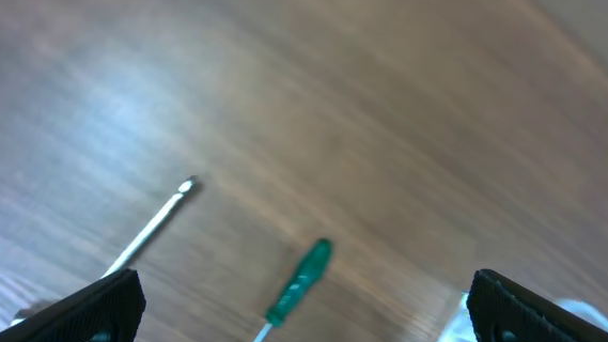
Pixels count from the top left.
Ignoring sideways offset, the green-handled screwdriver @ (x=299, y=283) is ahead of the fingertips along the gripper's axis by 4.8 inches.
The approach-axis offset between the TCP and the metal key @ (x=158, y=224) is 5.2 inches.
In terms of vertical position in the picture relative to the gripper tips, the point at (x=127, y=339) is further down.
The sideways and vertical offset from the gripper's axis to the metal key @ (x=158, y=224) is 4.2 inches left and 3.1 inches down.
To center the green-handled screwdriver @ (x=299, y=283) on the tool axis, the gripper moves 0.2 inches left and 4.8 inches down.
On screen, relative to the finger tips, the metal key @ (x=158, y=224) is higher.
